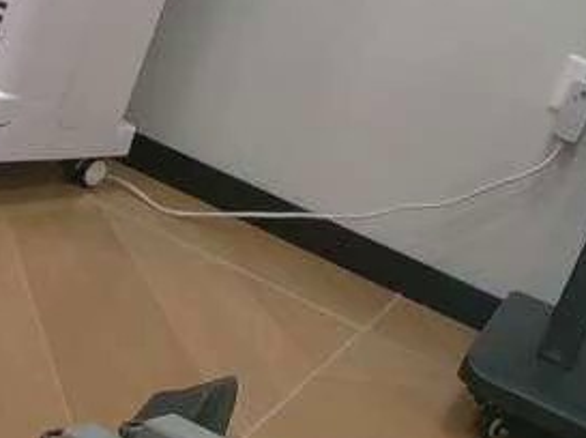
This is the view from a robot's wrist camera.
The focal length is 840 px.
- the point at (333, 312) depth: 3.6 ft.
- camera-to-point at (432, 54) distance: 4.1 ft.
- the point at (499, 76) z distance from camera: 4.0 ft.
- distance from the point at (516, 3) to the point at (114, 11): 1.9 ft.
